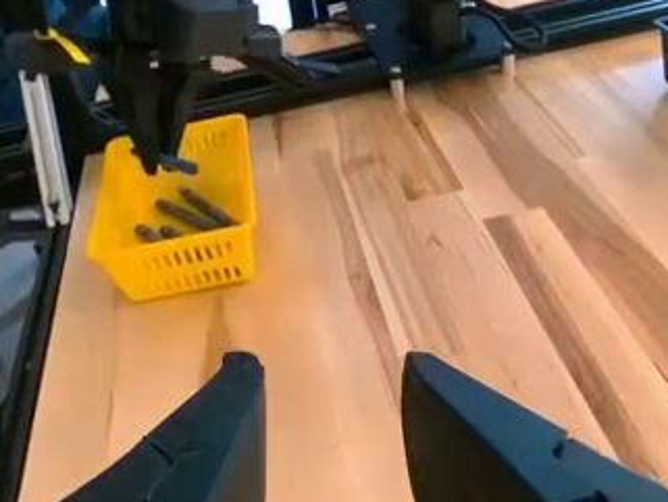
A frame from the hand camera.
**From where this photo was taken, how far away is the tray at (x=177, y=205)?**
approx. 54.2 centimetres

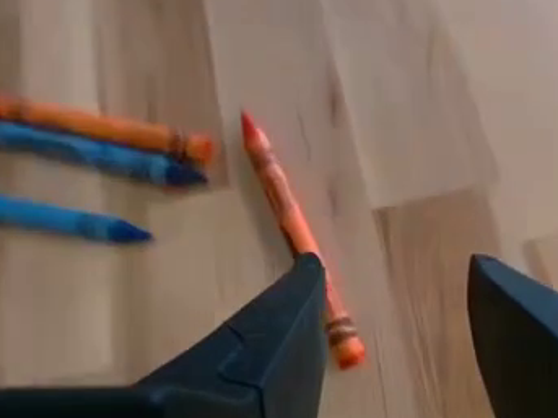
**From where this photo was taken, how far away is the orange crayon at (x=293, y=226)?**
approx. 17.3 centimetres

